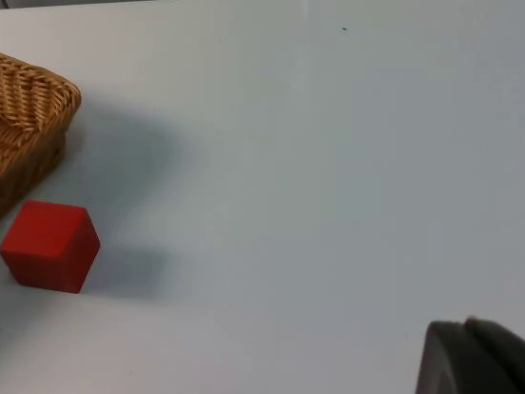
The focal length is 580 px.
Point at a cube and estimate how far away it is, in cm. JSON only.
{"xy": [50, 245], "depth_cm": 42.1}
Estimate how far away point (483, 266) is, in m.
0.451
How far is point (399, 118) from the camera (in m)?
0.565
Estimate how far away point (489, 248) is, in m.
0.462
